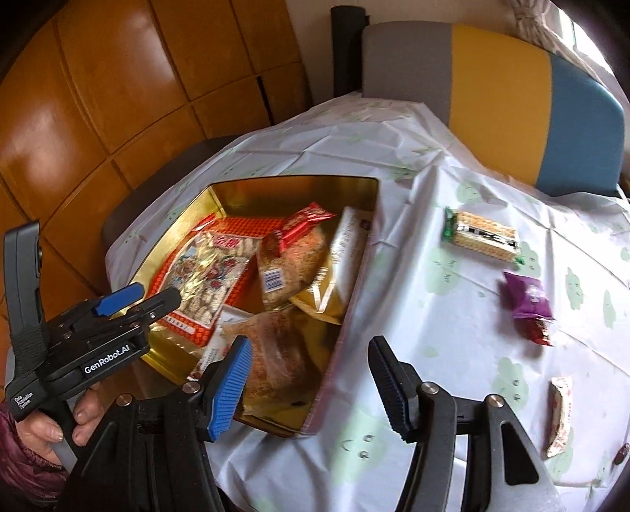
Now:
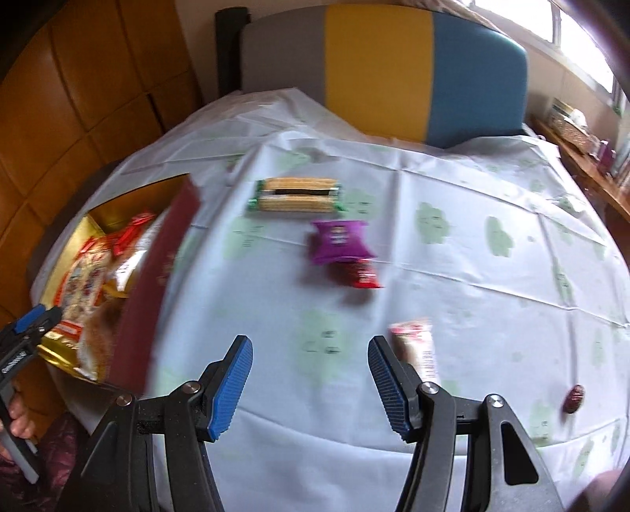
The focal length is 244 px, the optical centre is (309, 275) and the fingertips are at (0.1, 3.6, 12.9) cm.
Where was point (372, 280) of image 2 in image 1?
[548, 338]
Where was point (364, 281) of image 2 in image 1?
[544, 339]
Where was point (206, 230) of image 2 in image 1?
[398, 251]
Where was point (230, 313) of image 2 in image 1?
[442, 352]
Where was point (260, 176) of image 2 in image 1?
[444, 203]
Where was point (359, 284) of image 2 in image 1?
[540, 341]
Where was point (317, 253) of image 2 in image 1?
[517, 306]
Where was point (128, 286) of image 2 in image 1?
[329, 306]
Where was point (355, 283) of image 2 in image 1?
[537, 339]
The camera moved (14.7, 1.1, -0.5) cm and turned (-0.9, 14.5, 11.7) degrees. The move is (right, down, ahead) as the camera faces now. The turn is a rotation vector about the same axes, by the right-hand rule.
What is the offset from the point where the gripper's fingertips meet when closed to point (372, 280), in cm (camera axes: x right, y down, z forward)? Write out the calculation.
Match in image 1: (548, 338)
Lens distortion: too large to triangulate
Depth by eye: about 20.8 cm
Right of the camera = (x - centre x) * depth / focal length = (372 - 309) * 20.8 / 244 = 5.4 cm
Down from the camera = (y - centre y) * depth / focal length = (280 - 275) * 20.8 / 244 = 0.4 cm
From the fingertips = (right, down, depth) - fingertips = (5.4, 0.4, 20.8) - (0.1, 3.6, 12.9) = (5.3, -3.2, 7.9) cm
Would the fingertips close on that exact spot? no
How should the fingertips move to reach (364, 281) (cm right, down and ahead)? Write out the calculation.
Match in image 1: (544, 339)
Lens distortion: too large to triangulate
Depth by eye: about 20.7 cm
Right of the camera = (x - centre x) * depth / focal length = (364 - 309) * 20.7 / 244 = 4.7 cm
Down from the camera = (y - centre y) * depth / focal length = (281 - 275) * 20.7 / 244 = 0.5 cm
From the fingertips = (right, down, depth) - fingertips = (4.7, 0.5, 20.7) - (0.1, 3.6, 12.9) = (4.6, -3.1, 7.8) cm
Would the fingertips close on that exact spot? no
